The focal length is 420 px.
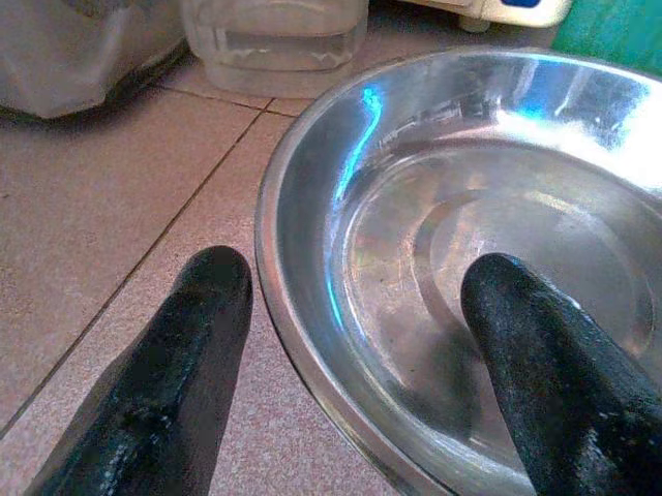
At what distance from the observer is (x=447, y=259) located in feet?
0.46

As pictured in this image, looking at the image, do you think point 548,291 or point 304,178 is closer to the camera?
point 548,291

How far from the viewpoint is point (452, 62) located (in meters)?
0.16

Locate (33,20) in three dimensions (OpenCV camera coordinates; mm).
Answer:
(-104, -81, 142)

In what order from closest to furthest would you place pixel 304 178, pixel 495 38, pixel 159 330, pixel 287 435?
pixel 159 330 → pixel 287 435 → pixel 304 178 → pixel 495 38

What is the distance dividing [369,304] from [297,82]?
0.13 m

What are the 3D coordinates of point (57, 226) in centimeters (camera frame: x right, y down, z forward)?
(-10.4, -1.0, 15.4)

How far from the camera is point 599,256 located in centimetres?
14.6

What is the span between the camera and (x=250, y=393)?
113 millimetres

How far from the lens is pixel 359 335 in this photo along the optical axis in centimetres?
11.6

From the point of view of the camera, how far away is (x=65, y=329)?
0.13 meters

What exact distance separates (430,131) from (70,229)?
0.471 ft

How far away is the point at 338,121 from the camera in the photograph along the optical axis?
0.465 ft

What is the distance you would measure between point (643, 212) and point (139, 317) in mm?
184

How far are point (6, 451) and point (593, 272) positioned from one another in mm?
182

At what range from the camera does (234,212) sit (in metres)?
0.15

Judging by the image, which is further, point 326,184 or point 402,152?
point 402,152

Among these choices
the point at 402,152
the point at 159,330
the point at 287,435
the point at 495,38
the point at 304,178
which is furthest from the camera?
the point at 495,38

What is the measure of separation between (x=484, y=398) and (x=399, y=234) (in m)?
0.06

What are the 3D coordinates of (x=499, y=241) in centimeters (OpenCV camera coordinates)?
(5.9, -0.4, 14.7)

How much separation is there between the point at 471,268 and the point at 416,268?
0.03m

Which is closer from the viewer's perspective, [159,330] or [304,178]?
[159,330]

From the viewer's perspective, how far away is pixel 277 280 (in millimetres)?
95
